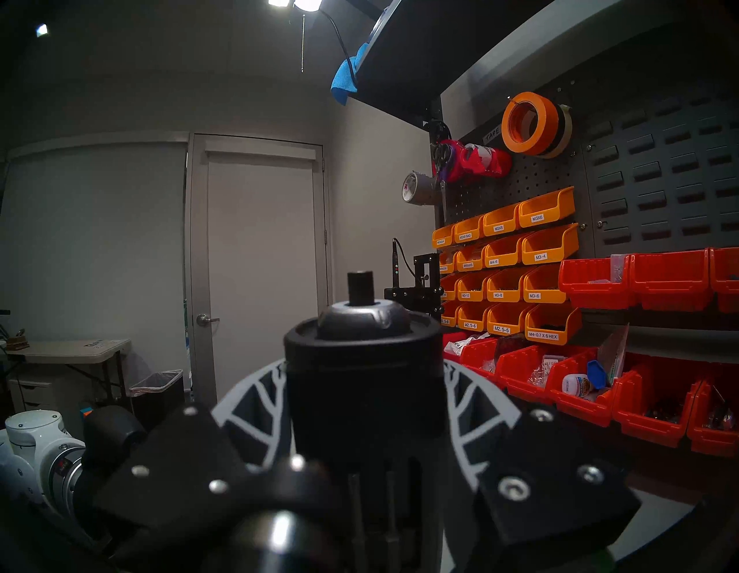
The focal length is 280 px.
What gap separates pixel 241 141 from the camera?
2133 millimetres

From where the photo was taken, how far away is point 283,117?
2.261 metres

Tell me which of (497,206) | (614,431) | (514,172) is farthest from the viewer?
(497,206)

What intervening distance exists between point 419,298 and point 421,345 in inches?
25.43

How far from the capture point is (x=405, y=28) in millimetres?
577

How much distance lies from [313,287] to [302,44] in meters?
1.900

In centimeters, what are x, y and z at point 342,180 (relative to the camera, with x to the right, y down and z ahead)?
(-17.1, -78.6, 210.5)

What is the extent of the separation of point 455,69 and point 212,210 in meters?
1.979

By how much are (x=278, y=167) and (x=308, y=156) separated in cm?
27.0

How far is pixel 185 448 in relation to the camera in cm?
5.8

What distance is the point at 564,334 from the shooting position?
0.468m

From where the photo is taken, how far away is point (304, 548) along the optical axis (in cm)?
3.9

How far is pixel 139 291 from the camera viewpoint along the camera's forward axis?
1872 millimetres

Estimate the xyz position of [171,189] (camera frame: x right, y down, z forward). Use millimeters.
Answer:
(-1477, -723, 1970)

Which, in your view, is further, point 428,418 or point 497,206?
point 497,206

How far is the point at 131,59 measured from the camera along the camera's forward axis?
5.300 feet

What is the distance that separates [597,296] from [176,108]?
2.803m

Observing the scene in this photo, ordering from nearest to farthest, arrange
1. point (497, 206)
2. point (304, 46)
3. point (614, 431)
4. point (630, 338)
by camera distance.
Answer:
1. point (614, 431)
2. point (630, 338)
3. point (497, 206)
4. point (304, 46)

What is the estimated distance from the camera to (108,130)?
1739 millimetres

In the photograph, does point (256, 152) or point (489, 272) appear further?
point (256, 152)

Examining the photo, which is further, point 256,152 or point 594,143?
point 256,152

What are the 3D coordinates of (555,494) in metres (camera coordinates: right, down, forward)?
(0.039, 0.043, 0.047)

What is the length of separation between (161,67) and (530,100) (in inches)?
108.68
